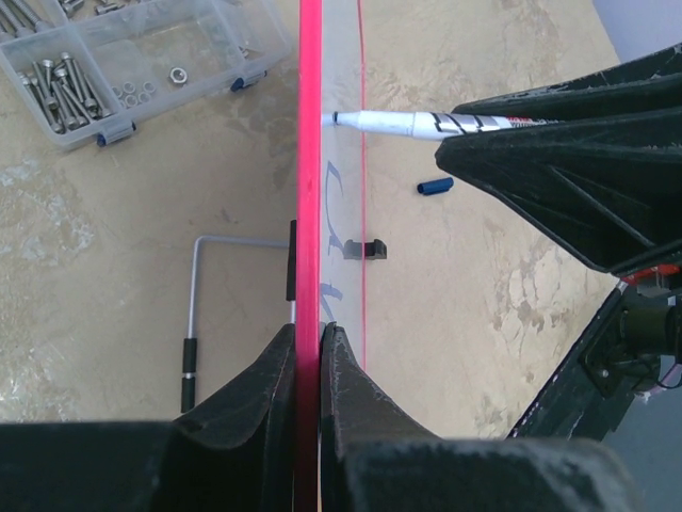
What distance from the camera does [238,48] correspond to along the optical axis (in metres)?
0.393

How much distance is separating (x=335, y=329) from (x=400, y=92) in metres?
0.395

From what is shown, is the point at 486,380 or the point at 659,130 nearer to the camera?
the point at 659,130

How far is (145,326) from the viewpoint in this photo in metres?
0.343

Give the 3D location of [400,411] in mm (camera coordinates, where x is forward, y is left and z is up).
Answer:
(78, -10, -26)

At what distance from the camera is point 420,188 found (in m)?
0.473

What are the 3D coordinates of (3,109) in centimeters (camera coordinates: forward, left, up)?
(31.4, 23.5, 10.2)

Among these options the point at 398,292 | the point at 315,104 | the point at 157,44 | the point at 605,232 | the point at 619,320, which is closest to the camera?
the point at 315,104

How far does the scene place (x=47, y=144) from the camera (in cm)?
32.4

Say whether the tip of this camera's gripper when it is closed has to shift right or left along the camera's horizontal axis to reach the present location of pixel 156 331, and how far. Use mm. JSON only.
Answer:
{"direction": "left", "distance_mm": 132}

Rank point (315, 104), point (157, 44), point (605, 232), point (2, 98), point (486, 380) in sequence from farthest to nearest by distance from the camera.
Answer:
point (486, 380)
point (157, 44)
point (2, 98)
point (605, 232)
point (315, 104)

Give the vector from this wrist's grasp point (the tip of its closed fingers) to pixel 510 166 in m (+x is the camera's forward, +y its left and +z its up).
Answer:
(0.014, -0.069, 0.057)

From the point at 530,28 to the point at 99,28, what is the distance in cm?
50.4

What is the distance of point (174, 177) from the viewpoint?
363 millimetres

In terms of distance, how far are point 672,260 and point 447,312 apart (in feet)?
1.088

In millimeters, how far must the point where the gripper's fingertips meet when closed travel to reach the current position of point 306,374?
35

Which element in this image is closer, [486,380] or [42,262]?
[42,262]

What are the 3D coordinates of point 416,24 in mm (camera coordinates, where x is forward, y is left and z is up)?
(496, -81, 251)

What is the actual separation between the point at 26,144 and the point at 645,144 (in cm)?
36.4

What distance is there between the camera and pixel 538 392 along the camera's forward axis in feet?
1.755

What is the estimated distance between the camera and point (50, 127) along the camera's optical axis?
0.315m

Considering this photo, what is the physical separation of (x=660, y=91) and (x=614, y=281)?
22.04 inches

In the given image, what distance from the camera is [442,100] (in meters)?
0.503

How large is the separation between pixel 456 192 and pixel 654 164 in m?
0.366

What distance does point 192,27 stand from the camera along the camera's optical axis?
38.0cm

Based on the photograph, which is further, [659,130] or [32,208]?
[32,208]

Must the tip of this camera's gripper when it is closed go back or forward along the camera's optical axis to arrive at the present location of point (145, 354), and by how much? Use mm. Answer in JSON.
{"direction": "forward", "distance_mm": 193}
